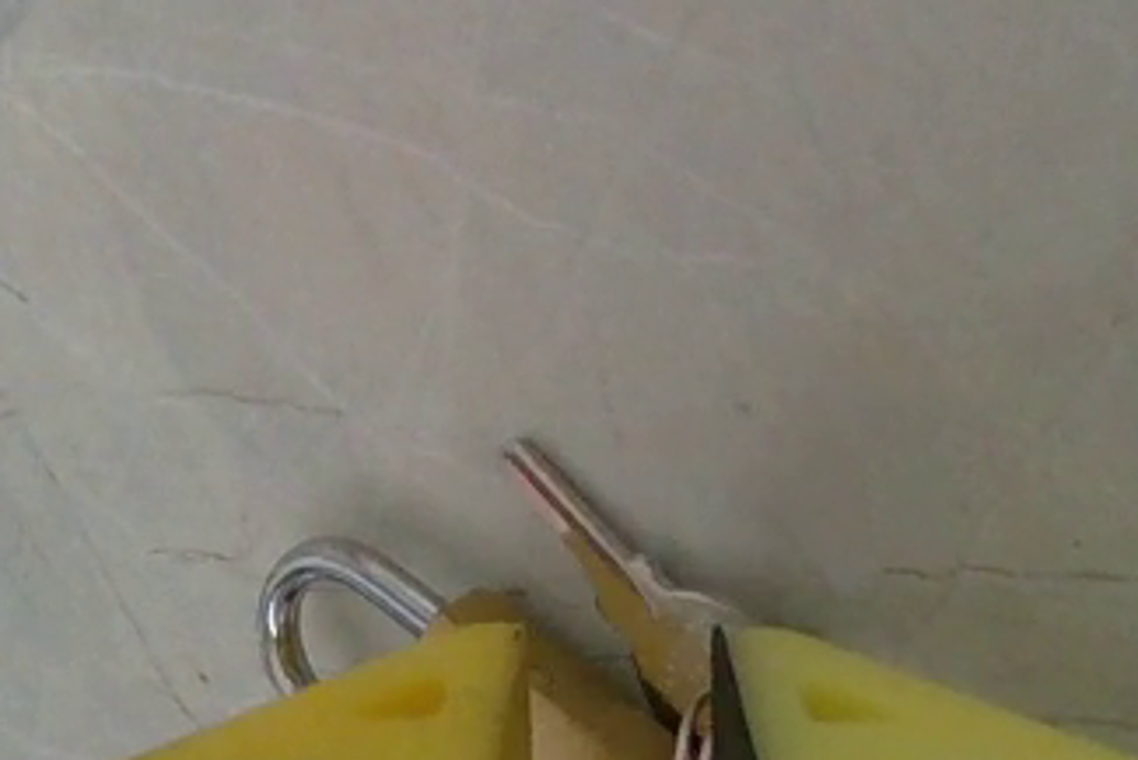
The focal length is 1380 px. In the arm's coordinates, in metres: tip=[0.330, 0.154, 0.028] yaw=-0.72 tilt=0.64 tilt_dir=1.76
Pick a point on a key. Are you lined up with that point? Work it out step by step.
Key: pixel (667, 621)
Spot straight below the gripper: (730, 613)
Gap right in the picture ≈ -0.005 m
Gap up in the picture ≈ -0.002 m
Picture right, in the arm's axes = (cos(yaw), sin(yaw)) = (cos(-0.72), sin(-0.72)) = (0.752, -0.659)
Picture up, in the arm's axes = (-sin(yaw), cos(yaw)) = (0.659, 0.752)
Move = gap right × picture right + gap up × picture up = -0.005 × (0.752, -0.659) + (-0.002) × (0.659, 0.752) = (-0.005, 0.002) m
Goal = tip + move = (0.330, 0.154) + (-0.005, 0.002) = (0.325, 0.156) m
Length of the move = √((-0.005)² + 0.002²) = 0.005 m
Lined up (within 0.02 m)? 0.005 < 0.02, so yes
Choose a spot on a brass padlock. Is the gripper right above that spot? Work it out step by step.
Brass padlock: pixel (597, 744)
Spot straight below the gripper: (730, 613)
Gap right in the picture ≈ -0.008 m
Gap up in the picture ≈ -0.009 m
Picture right, in the arm's axes = (cos(yaw), sin(yaw)) = (cos(-0.72), sin(-0.72)) = (0.752, -0.659)
Picture up, in the arm's axes = (-sin(yaw), cos(yaw)) = (0.659, 0.752)
Move = gap right × picture right + gap up × picture up = -0.008 × (0.752, -0.659) + (-0.009) × (0.659, 0.752) = (-0.012, -0.001) m
Goal = tip + move = (0.330, 0.154) + (-0.012, -0.001) = (0.318, 0.153) m
Length of the move = √((-0.012)² + (-0.001)²) = 0.012 m
Lined up (within 0.02 m)? 0.012 < 0.02, so yes
